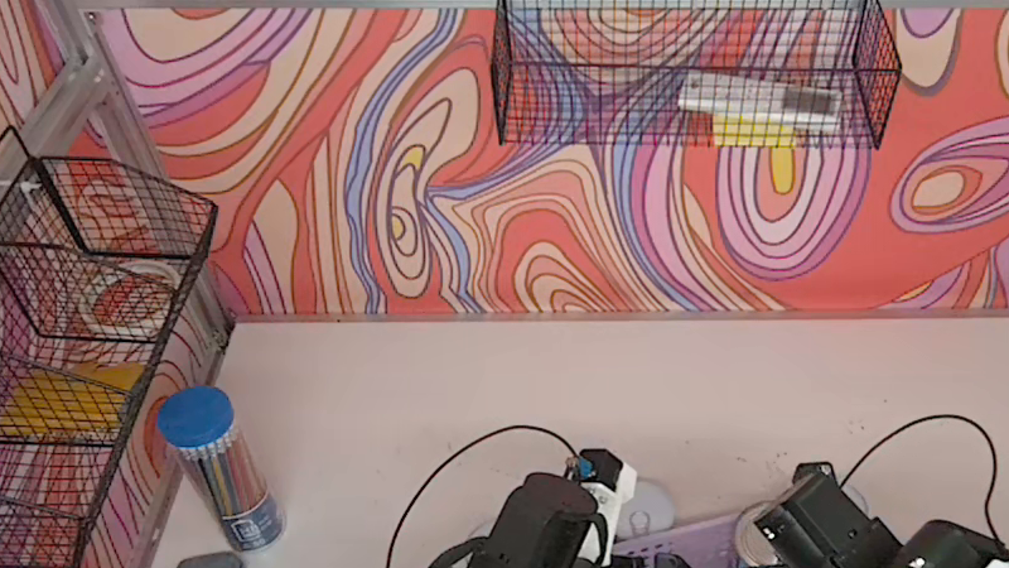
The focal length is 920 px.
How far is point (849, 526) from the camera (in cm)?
64.1
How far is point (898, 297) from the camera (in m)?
1.252
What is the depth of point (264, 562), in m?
1.019
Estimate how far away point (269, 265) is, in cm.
119.6
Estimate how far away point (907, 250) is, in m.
1.191
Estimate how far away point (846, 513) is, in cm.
64.4
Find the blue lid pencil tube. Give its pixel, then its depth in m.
(255, 519), 0.971 m
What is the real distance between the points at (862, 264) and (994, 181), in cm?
18.6
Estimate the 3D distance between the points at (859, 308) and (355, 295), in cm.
68.4
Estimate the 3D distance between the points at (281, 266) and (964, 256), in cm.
88.7
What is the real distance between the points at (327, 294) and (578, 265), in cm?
34.0
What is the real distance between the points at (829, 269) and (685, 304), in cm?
19.7
